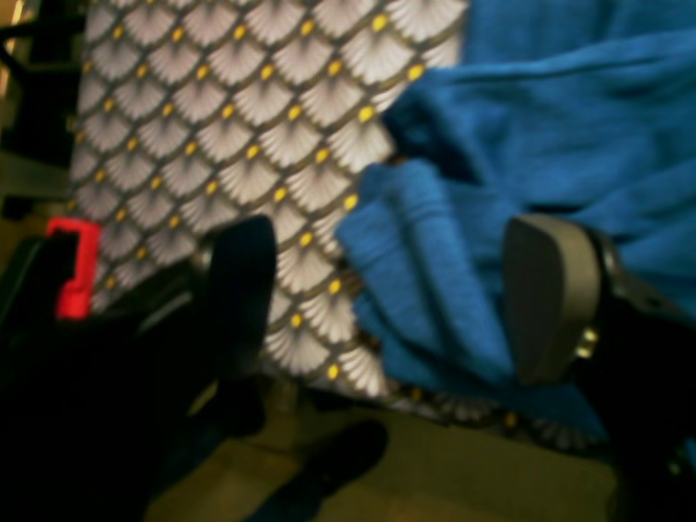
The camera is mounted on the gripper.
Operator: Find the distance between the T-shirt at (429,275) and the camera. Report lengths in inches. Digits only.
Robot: 6
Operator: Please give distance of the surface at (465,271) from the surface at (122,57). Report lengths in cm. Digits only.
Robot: 23
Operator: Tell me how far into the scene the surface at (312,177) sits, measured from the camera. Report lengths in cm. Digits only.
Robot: 19
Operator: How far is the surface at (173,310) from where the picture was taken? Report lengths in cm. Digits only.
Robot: 8
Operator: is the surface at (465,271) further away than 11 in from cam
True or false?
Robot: False
